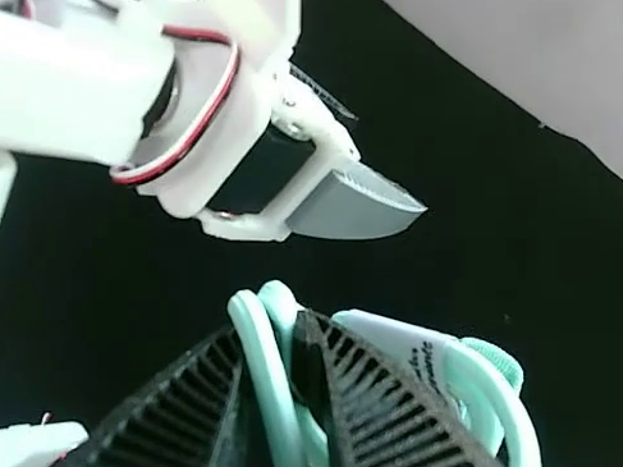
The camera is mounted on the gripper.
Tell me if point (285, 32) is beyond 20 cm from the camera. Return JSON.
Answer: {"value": false}
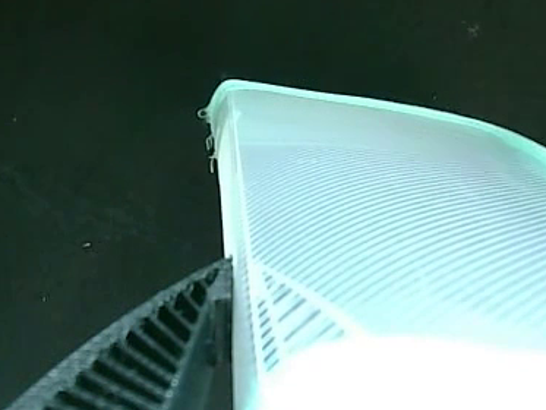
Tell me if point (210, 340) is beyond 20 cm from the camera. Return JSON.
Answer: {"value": false}
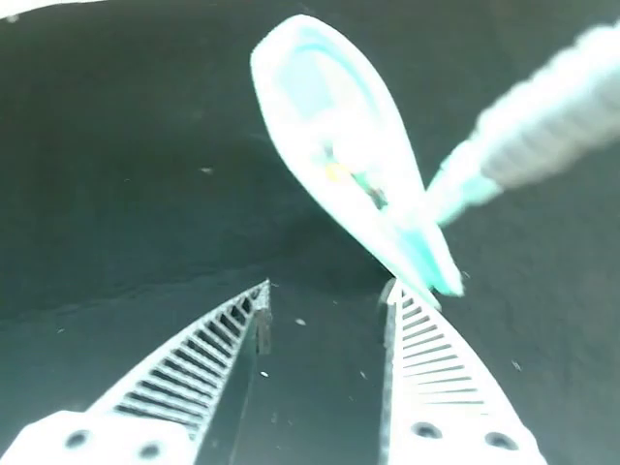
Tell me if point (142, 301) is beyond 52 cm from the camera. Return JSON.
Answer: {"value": false}
